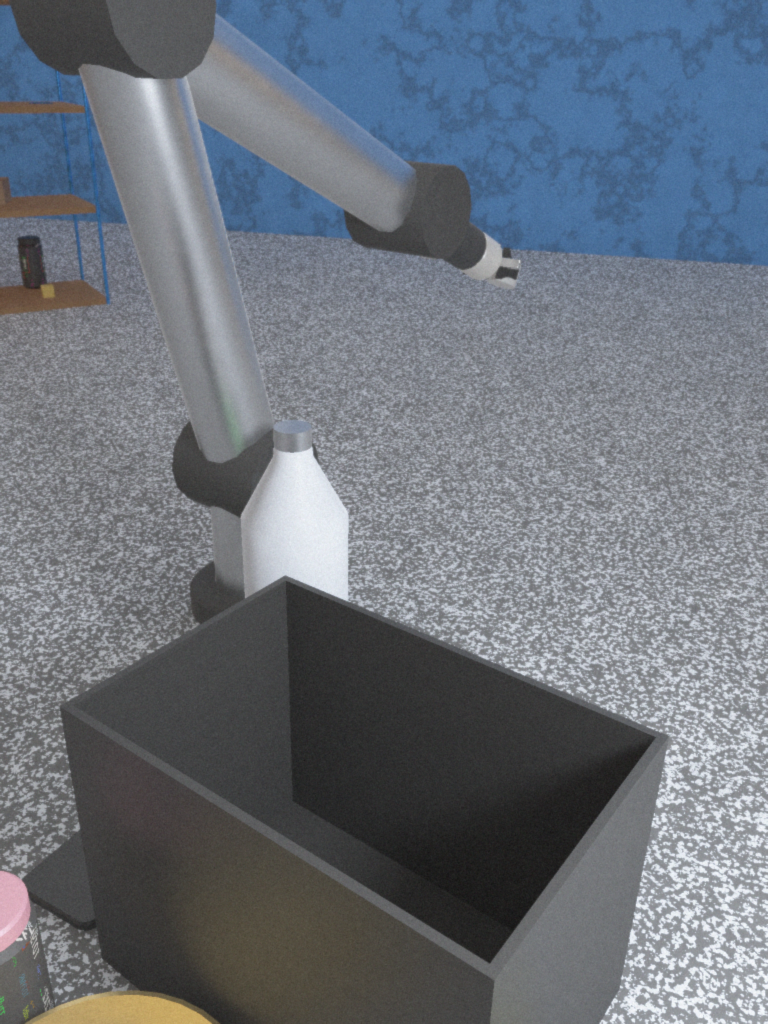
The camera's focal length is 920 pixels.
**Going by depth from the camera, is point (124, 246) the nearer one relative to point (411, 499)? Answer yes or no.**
No.

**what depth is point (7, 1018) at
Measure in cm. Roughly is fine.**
55

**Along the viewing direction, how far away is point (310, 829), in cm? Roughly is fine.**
75

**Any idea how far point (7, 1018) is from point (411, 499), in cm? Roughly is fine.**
89

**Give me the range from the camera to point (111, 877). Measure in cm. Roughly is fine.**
59

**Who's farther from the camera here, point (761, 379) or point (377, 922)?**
point (761, 379)

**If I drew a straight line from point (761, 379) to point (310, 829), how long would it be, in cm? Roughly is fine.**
150

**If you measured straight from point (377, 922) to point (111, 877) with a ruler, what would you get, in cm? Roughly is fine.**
24

